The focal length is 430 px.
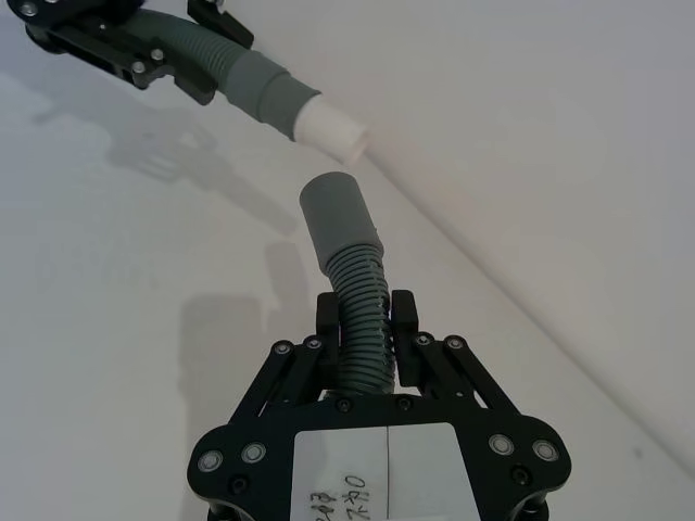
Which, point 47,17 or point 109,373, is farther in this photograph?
point 109,373

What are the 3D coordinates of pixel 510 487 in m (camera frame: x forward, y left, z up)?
(0.098, -0.037, -0.053)

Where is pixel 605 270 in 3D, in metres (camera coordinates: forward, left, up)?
(0.335, -0.203, -0.008)

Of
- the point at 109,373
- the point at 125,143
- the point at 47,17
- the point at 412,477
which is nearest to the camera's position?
the point at 412,477

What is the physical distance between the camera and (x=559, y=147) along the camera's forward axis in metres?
0.329

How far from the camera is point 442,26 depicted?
350 mm

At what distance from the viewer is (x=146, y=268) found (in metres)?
0.275

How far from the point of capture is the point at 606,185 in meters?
0.316

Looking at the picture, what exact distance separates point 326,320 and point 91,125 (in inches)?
11.40

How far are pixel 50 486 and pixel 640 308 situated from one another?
1.292 feet

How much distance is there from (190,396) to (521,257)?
0.303 metres

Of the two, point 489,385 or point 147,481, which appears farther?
point 147,481

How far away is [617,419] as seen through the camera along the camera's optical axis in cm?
33.3

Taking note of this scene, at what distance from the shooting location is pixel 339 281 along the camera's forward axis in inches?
6.37

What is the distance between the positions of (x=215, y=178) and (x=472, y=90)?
225mm

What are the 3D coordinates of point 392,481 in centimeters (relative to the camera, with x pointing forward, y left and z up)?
(10.1, -1.0, -5.3)

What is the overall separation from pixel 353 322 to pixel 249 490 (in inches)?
2.66

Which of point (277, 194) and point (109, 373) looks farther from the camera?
point (277, 194)

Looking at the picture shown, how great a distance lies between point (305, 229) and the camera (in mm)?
340

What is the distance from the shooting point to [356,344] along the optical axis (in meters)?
0.149

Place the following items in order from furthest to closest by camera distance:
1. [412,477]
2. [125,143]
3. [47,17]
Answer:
[125,143], [47,17], [412,477]

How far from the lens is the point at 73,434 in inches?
8.29

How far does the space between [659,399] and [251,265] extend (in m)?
0.346
